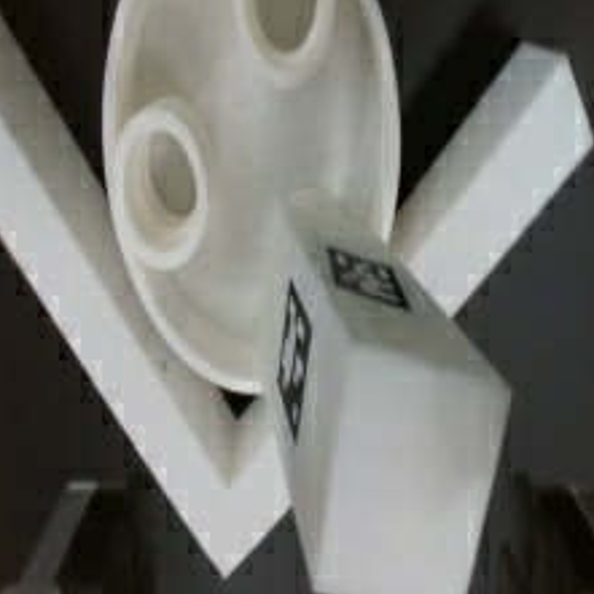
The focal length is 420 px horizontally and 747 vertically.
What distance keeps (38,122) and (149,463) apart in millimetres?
83

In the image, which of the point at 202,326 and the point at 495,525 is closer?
the point at 202,326

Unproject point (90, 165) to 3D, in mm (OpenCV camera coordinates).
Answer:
(-84, -30, 174)

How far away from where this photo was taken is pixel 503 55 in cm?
16.4

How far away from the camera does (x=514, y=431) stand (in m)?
0.202

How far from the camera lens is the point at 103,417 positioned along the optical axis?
0.200m

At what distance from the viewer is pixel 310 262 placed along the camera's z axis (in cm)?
10.7

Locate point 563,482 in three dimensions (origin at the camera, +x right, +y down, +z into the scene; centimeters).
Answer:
(13.1, 5.1, 20.9)

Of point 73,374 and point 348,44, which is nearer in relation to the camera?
point 348,44

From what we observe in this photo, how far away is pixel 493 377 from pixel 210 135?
0.371 feet

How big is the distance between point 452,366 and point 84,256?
5.00 inches

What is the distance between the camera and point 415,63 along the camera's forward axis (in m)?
0.165

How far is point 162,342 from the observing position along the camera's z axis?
173 mm

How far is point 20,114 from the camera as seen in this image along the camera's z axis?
0.150 meters

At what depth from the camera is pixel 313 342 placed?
102 millimetres

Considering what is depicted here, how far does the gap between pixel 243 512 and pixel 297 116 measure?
9.3 cm

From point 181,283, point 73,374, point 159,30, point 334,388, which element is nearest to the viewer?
point 334,388

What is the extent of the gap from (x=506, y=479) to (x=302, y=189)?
0.433ft

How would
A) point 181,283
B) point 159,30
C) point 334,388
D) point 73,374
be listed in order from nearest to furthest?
point 334,388 < point 159,30 < point 181,283 < point 73,374

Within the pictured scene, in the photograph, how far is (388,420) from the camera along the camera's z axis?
8.7cm

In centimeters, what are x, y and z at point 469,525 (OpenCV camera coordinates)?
(3.7, 2.8, 9.3)

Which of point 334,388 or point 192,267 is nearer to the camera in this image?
point 334,388

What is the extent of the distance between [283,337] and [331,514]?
0.133ft
